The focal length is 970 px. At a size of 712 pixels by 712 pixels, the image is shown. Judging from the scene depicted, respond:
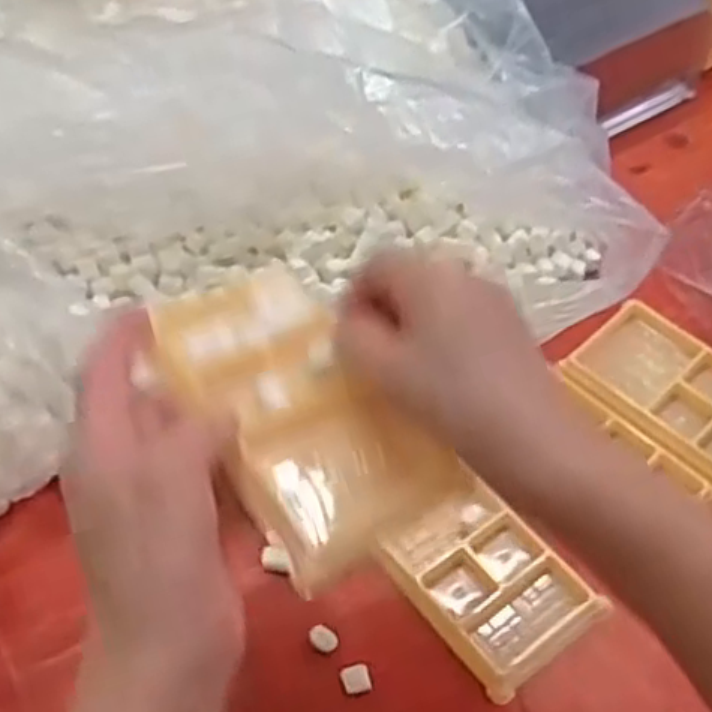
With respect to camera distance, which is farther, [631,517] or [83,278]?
[83,278]

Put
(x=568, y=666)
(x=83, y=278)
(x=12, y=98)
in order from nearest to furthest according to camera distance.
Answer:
(x=568, y=666), (x=12, y=98), (x=83, y=278)

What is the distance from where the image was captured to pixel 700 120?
0.726m

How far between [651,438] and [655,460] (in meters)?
0.015

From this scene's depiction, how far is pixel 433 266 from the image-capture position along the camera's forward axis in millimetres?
359

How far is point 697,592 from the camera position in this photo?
32.6 cm

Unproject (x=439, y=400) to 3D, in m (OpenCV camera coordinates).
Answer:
(0.031, 0.016, 0.347)

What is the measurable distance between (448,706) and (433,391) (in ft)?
0.673

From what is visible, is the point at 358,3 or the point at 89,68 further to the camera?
the point at 358,3

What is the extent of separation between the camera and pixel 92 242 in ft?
2.005

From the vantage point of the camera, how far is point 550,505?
13.44 inches

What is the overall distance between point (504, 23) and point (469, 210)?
142mm

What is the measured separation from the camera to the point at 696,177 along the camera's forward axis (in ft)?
2.270

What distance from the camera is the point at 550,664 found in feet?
1.573

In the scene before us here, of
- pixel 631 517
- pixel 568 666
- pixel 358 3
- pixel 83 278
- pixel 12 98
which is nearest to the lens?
pixel 631 517

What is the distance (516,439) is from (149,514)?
5.02 inches

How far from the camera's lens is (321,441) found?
0.388m

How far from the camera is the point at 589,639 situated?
483 millimetres

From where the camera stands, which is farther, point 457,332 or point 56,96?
point 56,96

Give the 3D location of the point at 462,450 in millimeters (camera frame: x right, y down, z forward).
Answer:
(39, 34, 347)

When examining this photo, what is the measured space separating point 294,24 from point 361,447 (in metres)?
0.298

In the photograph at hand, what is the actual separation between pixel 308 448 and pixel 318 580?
0.059 metres

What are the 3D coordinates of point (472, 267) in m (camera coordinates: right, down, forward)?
(0.076, -0.057, 0.623)
